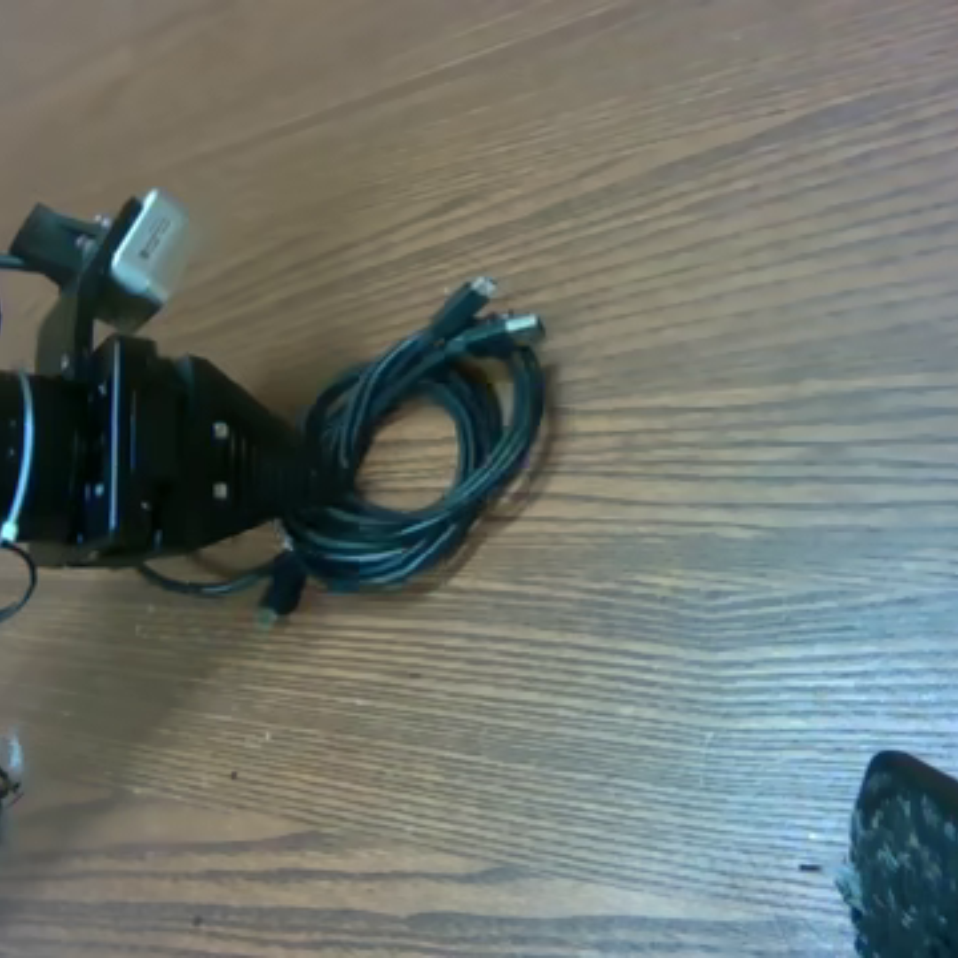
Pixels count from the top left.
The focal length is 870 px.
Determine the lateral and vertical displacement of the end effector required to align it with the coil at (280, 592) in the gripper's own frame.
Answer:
6.5 cm left / 11.9 cm down
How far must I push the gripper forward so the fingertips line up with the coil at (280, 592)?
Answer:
~22.9 cm
